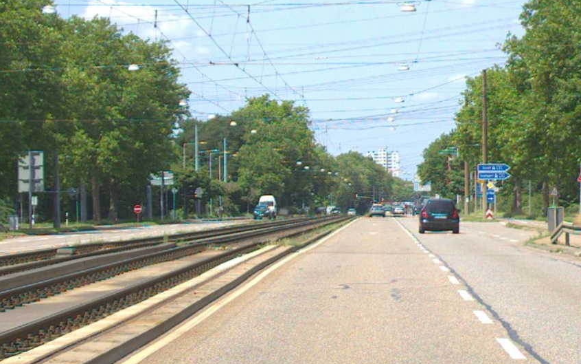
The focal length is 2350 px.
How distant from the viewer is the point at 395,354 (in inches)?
811

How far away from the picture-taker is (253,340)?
74.5 feet

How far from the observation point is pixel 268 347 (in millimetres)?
21513

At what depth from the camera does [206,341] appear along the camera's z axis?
22565mm
